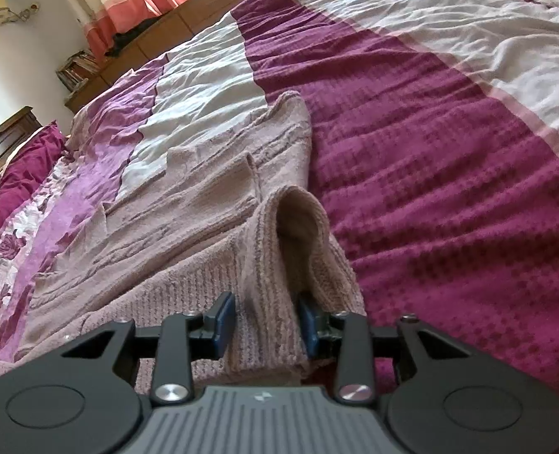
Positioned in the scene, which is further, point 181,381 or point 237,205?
point 237,205

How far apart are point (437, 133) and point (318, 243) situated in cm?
12.4

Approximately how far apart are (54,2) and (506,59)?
3.22m

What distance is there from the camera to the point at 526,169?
0.13m

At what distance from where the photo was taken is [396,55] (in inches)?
10.35

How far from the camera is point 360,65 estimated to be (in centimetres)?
28.8

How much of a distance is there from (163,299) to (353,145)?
0.17m

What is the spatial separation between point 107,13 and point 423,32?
257.7 cm

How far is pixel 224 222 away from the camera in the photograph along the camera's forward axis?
0.712 ft

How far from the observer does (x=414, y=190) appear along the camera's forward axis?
0.17m

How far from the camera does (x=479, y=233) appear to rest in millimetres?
129

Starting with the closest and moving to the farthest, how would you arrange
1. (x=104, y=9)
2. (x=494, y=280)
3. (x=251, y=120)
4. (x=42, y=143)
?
(x=494, y=280)
(x=251, y=120)
(x=42, y=143)
(x=104, y=9)

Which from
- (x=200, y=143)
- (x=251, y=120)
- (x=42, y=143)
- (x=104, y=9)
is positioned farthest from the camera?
(x=104, y=9)

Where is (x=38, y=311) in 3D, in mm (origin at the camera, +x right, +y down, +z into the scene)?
(-344, 123, 336)

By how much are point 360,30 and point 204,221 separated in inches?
13.79

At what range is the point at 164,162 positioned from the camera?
424 millimetres

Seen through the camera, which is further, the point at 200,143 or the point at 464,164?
the point at 200,143

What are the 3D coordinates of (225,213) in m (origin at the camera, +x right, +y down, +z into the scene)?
(-0.039, -0.010, 0.226)

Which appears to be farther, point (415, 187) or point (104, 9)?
point (104, 9)

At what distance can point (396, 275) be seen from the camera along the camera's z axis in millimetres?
145

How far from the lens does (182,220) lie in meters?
0.25

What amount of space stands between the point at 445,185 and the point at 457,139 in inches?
1.50

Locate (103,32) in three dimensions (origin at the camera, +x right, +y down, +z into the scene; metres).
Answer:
(-1.402, -1.582, 1.856)
